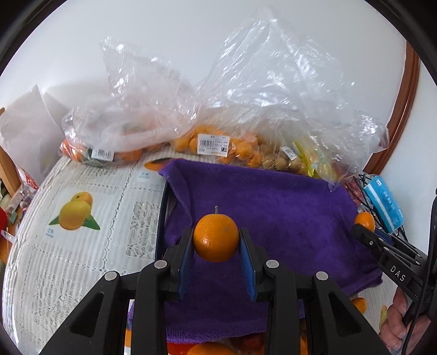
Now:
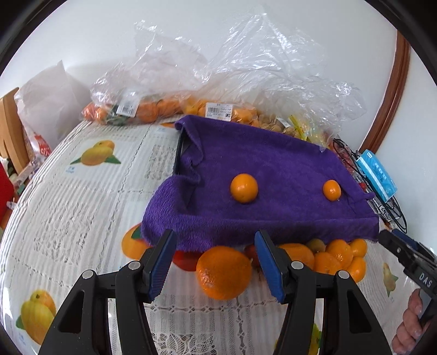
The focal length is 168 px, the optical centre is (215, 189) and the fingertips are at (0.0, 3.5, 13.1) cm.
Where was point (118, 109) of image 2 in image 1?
[92, 152]
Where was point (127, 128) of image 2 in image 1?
[107, 172]
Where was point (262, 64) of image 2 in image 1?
[270, 99]
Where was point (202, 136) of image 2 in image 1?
[192, 185]
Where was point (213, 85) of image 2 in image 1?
[205, 117]
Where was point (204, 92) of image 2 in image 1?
[195, 124]
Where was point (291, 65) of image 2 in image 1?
[309, 99]
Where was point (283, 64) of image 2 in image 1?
[300, 101]
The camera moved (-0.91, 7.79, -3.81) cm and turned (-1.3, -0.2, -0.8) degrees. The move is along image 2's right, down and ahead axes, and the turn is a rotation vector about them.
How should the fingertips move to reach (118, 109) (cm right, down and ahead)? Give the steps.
Match in image 1: (92, 152)
Lens distortion: too large to triangulate
Estimated depth ≈ 23.3 cm
Right of the camera ≈ -17.0 cm
Down from the camera ≈ -14.0 cm
Offset = (right, down, depth) - fingertips = (-17.0, -14.0, 23.3) - (0.0, 3.5, 13.1) = (-17.0, -17.5, 10.2) cm
Between the fingers? no
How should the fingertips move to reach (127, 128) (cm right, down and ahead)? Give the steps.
Match in image 1: (107, 172)
Lens distortion: too large to triangulate
Estimated depth ≈ 26.5 cm
Right of the camera ≈ -16.2 cm
Down from the camera ≈ -11.2 cm
Offset = (right, down, depth) - fingertips = (-16.2, -11.2, 26.5) - (0.0, 3.5, 13.1) = (-16.2, -14.7, 13.4) cm
Between the fingers? no
